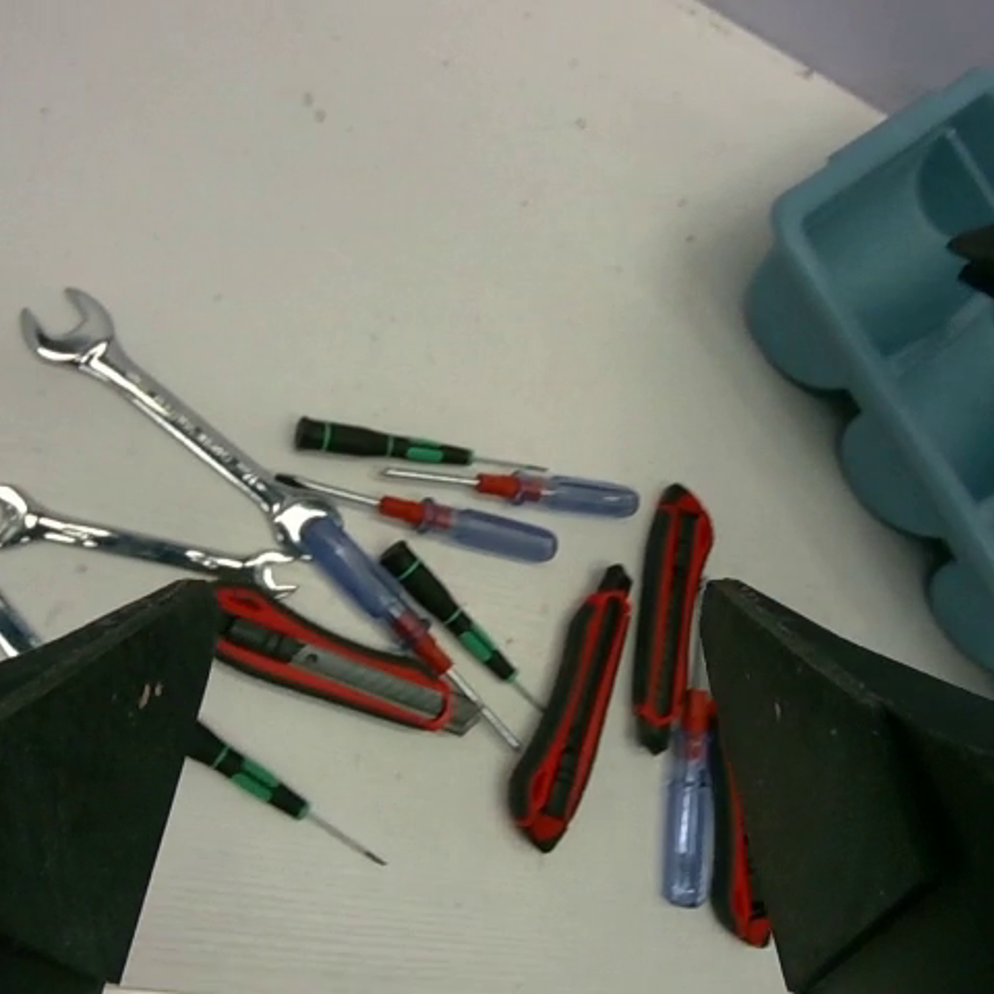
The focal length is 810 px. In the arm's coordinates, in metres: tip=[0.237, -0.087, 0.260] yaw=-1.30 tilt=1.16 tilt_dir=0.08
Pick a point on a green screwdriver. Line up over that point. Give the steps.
Green screwdriver: at (208, 746)
Spot straight below the gripper: (264, 660)
Offset right in the picture ≈ -0.021 m
Offset up in the picture ≈ -0.039 m
Picture right, in the arm's axes = (cos(yaw), sin(yaw)) = (cos(-1.30), sin(-1.30)) = (0.267, -0.964)
Picture up, in the arm's axes = (-sin(yaw), cos(yaw)) = (0.964, 0.267)
Move = offset right * picture right + offset up * picture up = -0.021 * (0.267, -0.964) + (-0.039) * (0.964, 0.267) = (-0.043, 0.010) m
Goal = tip + move = (0.237, -0.087) + (-0.043, 0.010) = (0.194, -0.077) m
Distance to move = sqrt((-0.043)^2 + 0.010^2) = 0.044 m
Lined up to begin with (within 0.02 m)? 0.044 >= 0.02, so no
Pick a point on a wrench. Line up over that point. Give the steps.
Wrench: at (30, 522)
Spot straight below the gripper: (264, 660)
Offset right in the picture ≈ -0.105 m
Offset up in the picture ≈ 0.060 m
Picture right, in the arm's axes = (cos(yaw), sin(yaw)) = (cos(-1.30), sin(-1.30)) = (0.267, -0.964)
Picture up, in the arm's axes = (-sin(yaw), cos(yaw)) = (0.964, 0.267)
Move = offset right * picture right + offset up * picture up = -0.105 * (0.267, -0.964) + 0.060 * (0.964, 0.267) = (0.030, 0.117) m
Goal = tip + move = (0.237, -0.087) + (0.030, 0.117) = (0.267, 0.030) m
Distance to move = sqrt(0.030^2 + 0.117^2) = 0.121 m
Lined up to begin with (within 0.02 m)? 0.121 >= 0.02, so no
